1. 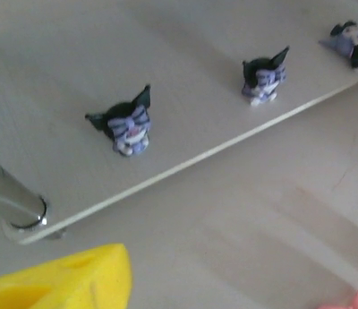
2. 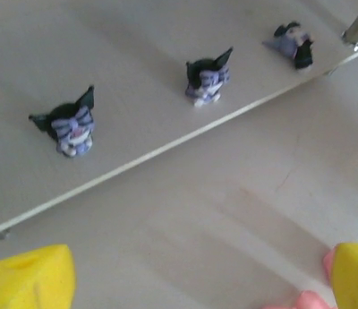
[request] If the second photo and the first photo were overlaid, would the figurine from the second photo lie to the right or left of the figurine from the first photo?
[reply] left
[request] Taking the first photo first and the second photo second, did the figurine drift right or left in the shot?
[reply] left
